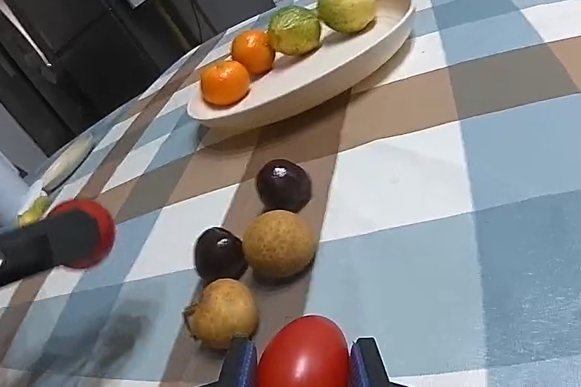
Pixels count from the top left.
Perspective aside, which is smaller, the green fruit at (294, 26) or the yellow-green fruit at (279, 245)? yellow-green fruit
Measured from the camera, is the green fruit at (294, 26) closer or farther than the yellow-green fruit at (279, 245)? farther
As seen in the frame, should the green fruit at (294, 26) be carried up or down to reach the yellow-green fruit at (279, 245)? down
